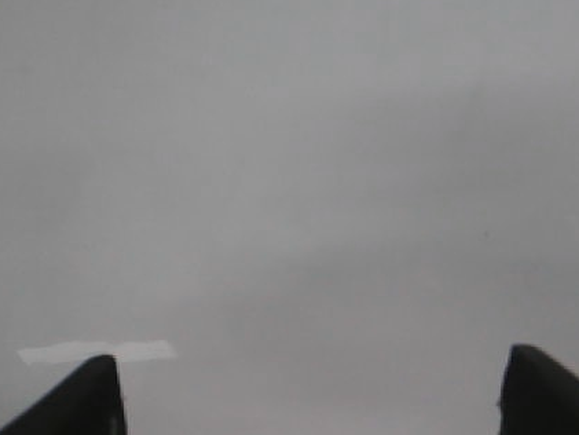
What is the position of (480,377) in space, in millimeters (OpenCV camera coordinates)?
(66, 55, 231)

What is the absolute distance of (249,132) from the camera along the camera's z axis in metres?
0.255

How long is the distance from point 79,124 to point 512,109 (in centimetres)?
16.9

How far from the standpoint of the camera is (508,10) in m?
0.226

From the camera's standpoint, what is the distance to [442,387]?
0.772 ft

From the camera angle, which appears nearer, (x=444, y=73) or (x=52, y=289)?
(x=444, y=73)

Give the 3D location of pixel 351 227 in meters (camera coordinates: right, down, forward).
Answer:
(0.023, 0.004, 0.244)

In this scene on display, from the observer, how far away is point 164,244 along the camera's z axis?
10.51 inches

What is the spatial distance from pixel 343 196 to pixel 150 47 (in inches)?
3.81

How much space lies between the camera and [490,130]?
22.8 cm

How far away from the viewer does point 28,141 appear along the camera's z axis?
0.285m

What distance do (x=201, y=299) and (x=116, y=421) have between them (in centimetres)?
15.0

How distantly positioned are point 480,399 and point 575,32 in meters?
0.128

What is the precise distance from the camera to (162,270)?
26.8cm

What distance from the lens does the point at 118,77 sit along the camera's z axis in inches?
10.67

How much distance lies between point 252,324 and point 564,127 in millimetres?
132

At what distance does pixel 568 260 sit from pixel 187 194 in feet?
0.462

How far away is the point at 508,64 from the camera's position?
0.226 m

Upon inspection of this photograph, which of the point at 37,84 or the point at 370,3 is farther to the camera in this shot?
the point at 37,84

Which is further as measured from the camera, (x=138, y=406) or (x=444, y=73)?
(x=138, y=406)

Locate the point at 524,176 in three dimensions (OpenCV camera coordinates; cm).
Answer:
(8.0, -1.4, 22.5)
